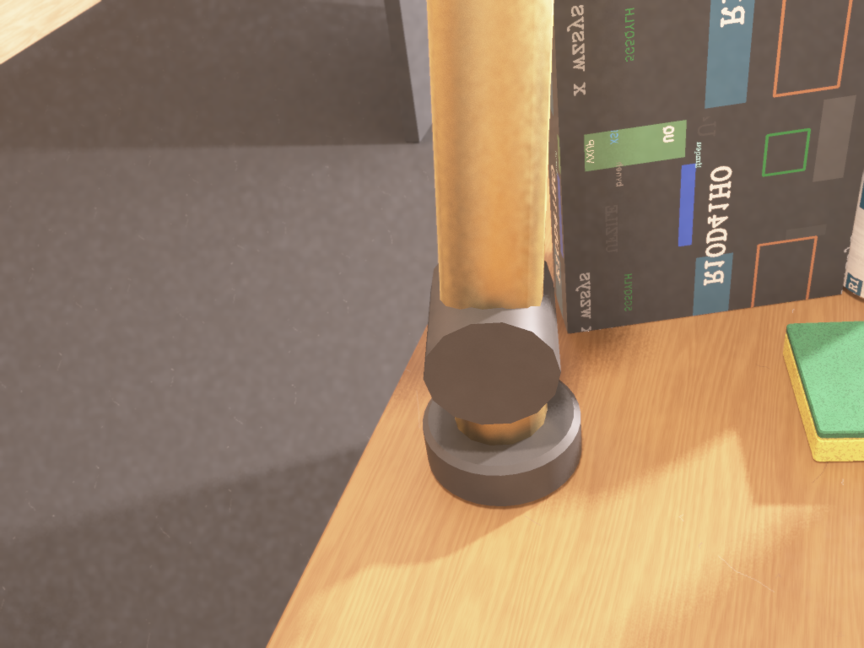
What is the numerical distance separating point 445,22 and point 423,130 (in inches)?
77.56

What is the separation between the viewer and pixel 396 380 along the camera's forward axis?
1691 mm

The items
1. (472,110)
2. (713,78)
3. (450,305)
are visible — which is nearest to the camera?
(472,110)

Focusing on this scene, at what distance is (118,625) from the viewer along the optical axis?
135.6 centimetres

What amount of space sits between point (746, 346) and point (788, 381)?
43mm

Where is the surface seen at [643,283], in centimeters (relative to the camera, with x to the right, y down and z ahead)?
(15.0, -2.9, 69.3)

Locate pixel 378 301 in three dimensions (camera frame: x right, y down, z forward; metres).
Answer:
(-0.103, -0.043, 1.877)

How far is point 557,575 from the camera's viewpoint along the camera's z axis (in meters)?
0.552

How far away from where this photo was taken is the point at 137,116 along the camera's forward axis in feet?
8.790

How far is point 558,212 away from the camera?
67.3 centimetres

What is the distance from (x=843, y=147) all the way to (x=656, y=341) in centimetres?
17.8

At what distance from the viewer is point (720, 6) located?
57.3 centimetres

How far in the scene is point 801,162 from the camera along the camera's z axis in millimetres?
643

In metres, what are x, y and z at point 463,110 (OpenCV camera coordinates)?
(0.015, -0.099, 0.456)

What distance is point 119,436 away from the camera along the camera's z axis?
5.453 feet

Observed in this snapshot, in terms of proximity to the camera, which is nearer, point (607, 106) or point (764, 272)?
point (607, 106)

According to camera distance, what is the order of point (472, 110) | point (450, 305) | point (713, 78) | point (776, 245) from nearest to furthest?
point (472, 110) → point (450, 305) → point (713, 78) → point (776, 245)

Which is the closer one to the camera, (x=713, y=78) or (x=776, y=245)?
(x=713, y=78)

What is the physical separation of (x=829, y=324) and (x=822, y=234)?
6.9cm

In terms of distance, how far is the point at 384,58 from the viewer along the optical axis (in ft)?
9.153

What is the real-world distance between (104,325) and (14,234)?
1.641 ft

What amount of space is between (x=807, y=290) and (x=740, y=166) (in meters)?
0.126
